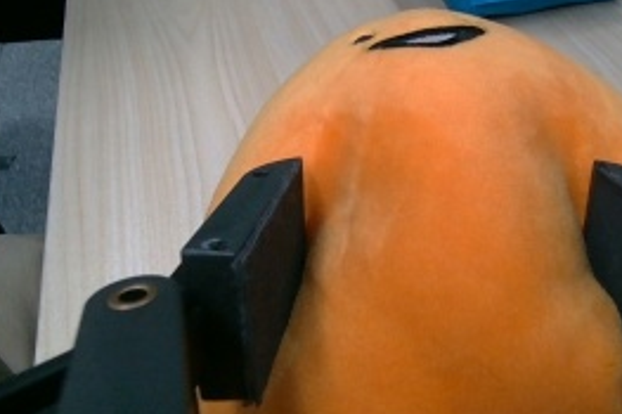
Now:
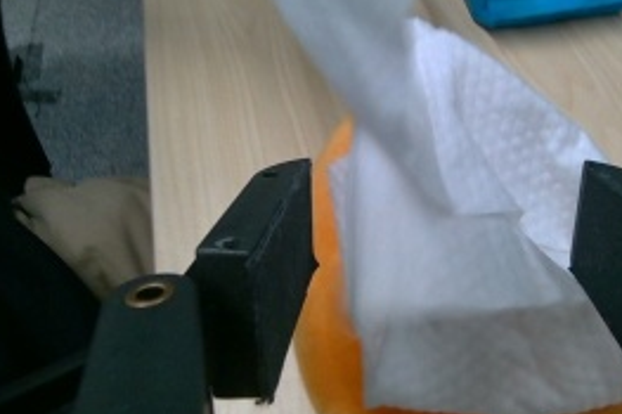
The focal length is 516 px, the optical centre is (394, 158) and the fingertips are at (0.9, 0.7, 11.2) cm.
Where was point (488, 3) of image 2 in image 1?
out of view
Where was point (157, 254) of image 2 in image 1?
[42, 305]
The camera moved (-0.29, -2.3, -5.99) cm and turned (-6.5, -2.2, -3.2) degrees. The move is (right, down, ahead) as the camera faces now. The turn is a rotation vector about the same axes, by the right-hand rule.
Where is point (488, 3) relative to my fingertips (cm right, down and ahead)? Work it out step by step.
In image 1: out of view, so can't triangulate
Depth by eye: about 31.8 cm
Right of the camera = (x - centre x) * depth / focal length = (488 - 394) * 31.8 / 516 = 5.8 cm
Down from the camera = (y - centre y) * depth / focal length = (3 - 158) * 31.8 / 516 = -9.6 cm
From the fingertips = (right, down, depth) - fingertips = (5.8, -9.6, 31.8) - (0.9, 0.7, 11.2) = (4.9, -10.3, 20.6) cm
Would closing now pinch that exact spot? no
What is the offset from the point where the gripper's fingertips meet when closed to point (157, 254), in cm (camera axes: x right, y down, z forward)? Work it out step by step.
In image 1: (42, 305)
Lens distortion: small
Without the rotation = (42, 305) rotated by (6.5, 2.2, 3.2) degrees = (72, 222)
Parallax in x = 72 - 157 = -85 px
Pixels from centre = 72 - 394 = -322 px
Depth = (focal length * move right - pixels from centre * move ahead) / parallax = (516 * (-0.29) - (-322) * (-5.99)) / (-85) = (-149.64 - 1928.78) / (-85) = -2078.42 / (-85) = 24.5 cm
Right of the camera = (x - centre x) * depth / focal length = (157 - 394) * 24.5 / 516 = -11.3 cm
Down from the camera = (y - centre y) * depth / focal length = (254 - 158) * 24.5 / 516 = 4.6 cm
From the fingertips = (right, down, depth) - fingertips = (-11.3, 4.6, 24.5) - (0.9, 0.7, 11.2) = (-12.2, 3.9, 13.3) cm
Would closing now pinch that exact spot? no
